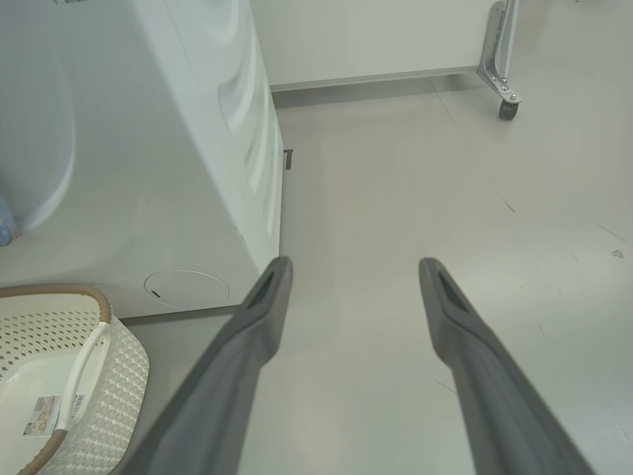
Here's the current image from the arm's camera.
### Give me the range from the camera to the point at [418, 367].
44.0 cm.

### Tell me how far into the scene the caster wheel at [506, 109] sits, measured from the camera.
80.5 cm.

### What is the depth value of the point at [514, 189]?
65.1 cm.

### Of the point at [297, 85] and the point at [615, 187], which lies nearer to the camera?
The point at [615, 187].

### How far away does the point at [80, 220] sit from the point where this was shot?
35.2 cm.

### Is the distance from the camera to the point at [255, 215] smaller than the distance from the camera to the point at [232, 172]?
No.

